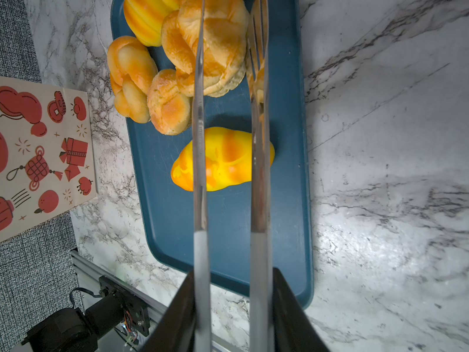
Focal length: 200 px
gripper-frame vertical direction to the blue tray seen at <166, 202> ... down
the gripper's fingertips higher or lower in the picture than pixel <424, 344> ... higher
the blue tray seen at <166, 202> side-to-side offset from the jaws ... 10.3 centimetres left
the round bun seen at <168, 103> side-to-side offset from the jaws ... 7.0 centimetres left
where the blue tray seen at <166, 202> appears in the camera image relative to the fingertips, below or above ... above
